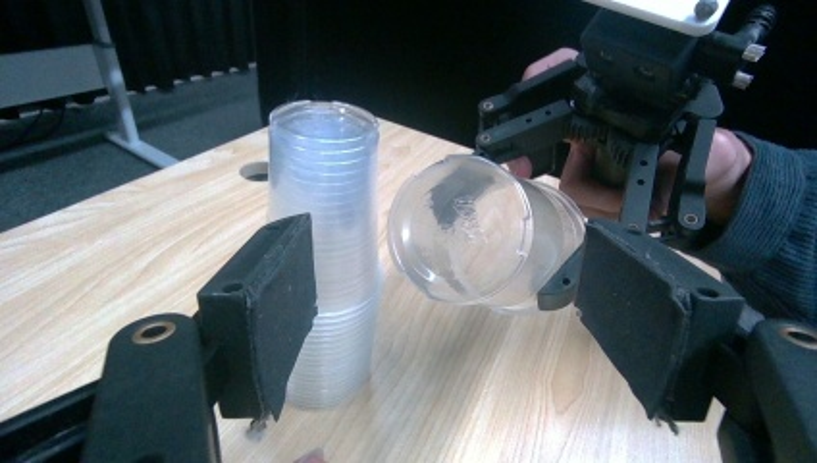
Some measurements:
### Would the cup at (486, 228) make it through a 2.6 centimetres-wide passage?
no

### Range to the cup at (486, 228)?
132 millimetres

